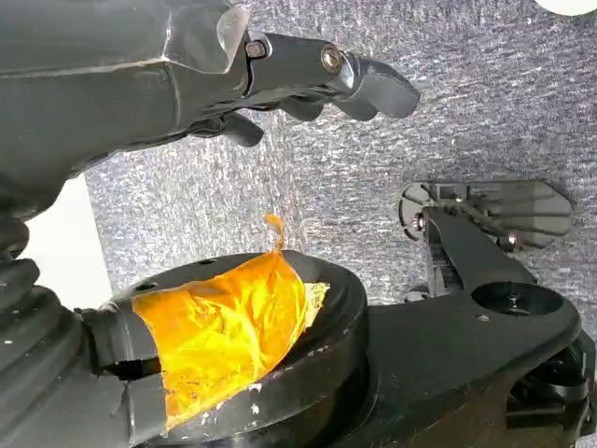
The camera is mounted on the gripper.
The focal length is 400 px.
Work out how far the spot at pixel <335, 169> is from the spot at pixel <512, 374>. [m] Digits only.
0.471
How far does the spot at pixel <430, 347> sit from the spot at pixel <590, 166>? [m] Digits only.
0.383
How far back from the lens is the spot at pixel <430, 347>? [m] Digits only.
0.172
